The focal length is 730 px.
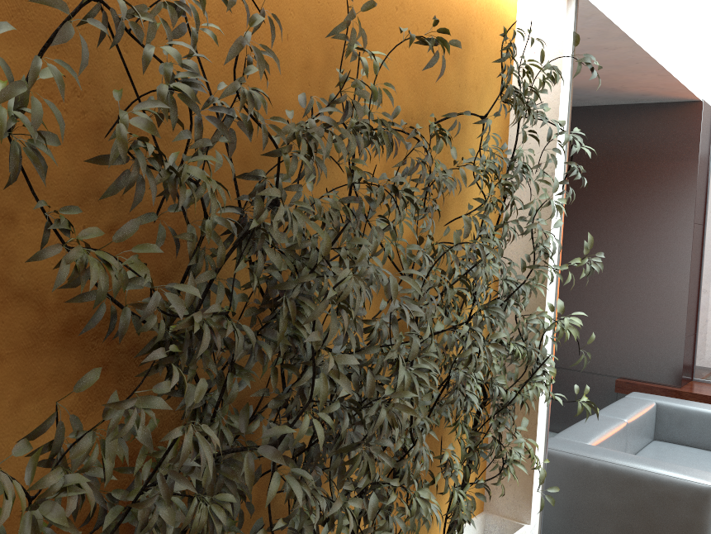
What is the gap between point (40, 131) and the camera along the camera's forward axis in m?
1.48

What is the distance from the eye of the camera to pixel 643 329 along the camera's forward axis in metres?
6.31

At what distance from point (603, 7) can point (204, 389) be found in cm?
330

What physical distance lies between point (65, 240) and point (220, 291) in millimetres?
371

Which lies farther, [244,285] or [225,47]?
[225,47]

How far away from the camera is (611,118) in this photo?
6442mm

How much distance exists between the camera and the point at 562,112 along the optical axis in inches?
137

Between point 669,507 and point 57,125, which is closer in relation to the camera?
point 57,125

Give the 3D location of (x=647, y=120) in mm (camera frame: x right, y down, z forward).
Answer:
(2514, -1261, 6265)

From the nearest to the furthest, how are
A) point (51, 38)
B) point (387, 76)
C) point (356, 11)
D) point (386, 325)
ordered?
1. point (51, 38)
2. point (386, 325)
3. point (356, 11)
4. point (387, 76)

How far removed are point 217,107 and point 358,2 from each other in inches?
40.9

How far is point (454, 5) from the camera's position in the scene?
3.07 meters

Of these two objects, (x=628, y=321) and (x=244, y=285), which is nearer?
(x=244, y=285)

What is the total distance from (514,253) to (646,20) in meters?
2.02

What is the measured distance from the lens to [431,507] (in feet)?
8.12

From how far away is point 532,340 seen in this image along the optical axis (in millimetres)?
3201

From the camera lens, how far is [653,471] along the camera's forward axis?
369cm

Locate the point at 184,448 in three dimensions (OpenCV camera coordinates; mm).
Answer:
(-318, 337, 1371)

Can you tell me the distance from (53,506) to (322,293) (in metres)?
0.87

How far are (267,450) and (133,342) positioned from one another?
20.6 inches

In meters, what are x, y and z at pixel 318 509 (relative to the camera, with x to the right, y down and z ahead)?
(-0.09, 0.59, 1.78)

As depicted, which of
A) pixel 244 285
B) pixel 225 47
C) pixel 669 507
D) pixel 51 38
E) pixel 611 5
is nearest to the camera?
pixel 51 38

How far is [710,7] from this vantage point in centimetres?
603
